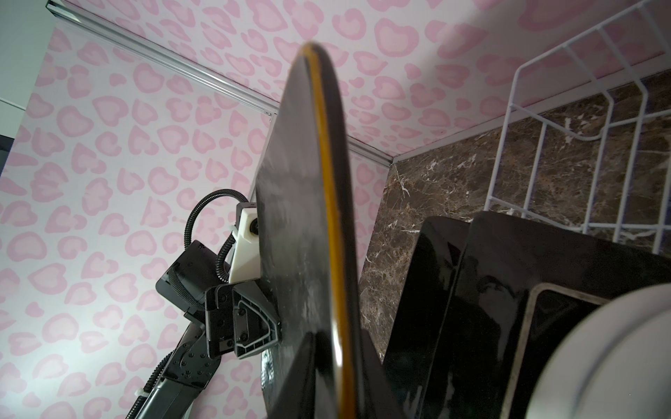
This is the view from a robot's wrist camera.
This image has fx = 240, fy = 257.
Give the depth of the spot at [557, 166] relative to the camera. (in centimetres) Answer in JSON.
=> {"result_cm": 32.5}
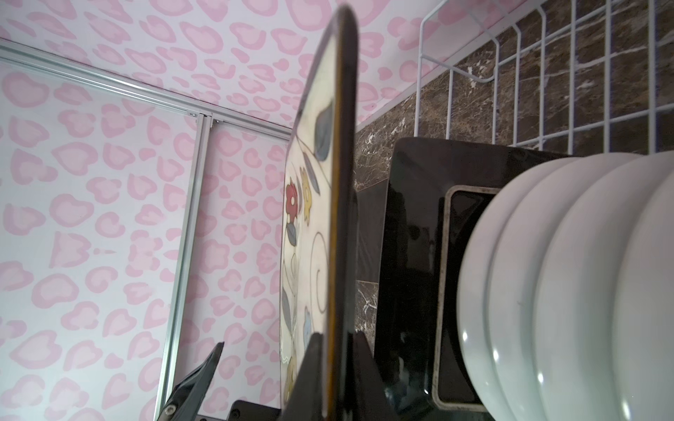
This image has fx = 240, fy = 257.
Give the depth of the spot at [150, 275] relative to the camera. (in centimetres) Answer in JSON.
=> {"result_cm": 59.6}
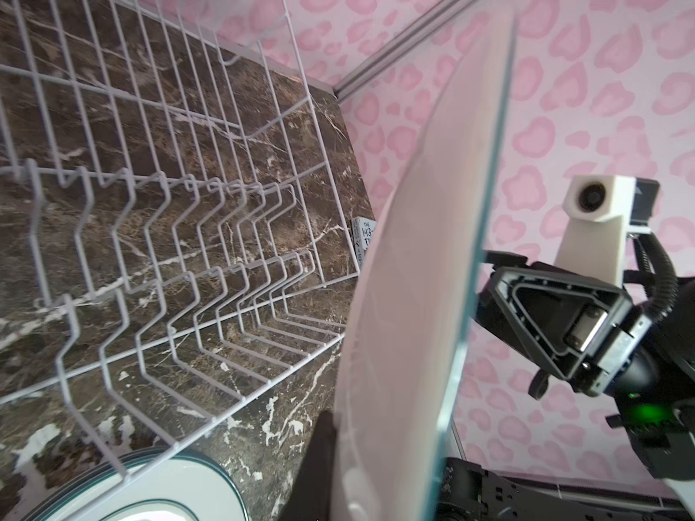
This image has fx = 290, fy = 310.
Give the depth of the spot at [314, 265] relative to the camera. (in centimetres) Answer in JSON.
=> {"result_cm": 48.9}
